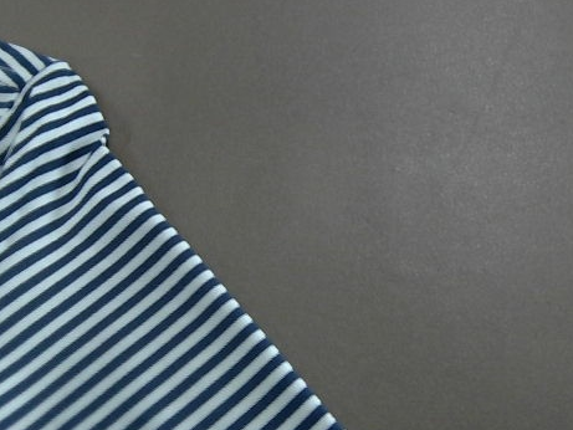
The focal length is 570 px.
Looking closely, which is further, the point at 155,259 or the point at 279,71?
the point at 279,71

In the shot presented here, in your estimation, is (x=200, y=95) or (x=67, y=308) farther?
(x=200, y=95)

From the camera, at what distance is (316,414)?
16.5 cm

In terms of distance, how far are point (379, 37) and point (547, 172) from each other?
77mm

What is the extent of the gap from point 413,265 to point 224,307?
0.060 m

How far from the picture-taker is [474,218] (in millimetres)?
182

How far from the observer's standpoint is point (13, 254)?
0.188 m

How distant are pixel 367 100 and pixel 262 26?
5.1cm

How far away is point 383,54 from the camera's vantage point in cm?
20.8

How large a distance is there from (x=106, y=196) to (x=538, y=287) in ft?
0.463

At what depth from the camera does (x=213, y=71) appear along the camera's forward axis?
213 millimetres

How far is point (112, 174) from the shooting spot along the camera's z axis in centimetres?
19.7

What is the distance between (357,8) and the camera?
216mm

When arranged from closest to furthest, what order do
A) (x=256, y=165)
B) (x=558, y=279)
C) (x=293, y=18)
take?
(x=558, y=279)
(x=256, y=165)
(x=293, y=18)

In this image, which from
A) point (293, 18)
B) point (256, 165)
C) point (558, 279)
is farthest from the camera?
point (293, 18)

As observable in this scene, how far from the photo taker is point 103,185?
196mm

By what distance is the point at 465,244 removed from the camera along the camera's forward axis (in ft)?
0.589

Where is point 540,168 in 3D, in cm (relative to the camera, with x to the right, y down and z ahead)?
(8.4, -1.5, 18.6)

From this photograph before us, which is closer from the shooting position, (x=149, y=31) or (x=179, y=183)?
(x=179, y=183)

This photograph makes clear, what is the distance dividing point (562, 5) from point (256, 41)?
11.5 centimetres

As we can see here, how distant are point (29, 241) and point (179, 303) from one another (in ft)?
0.178

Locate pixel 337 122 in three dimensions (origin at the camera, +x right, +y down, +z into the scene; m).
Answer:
(0.018, -0.032, 0.200)

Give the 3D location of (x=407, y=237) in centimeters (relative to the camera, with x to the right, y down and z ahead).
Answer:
(3.8, 0.7, 18.2)
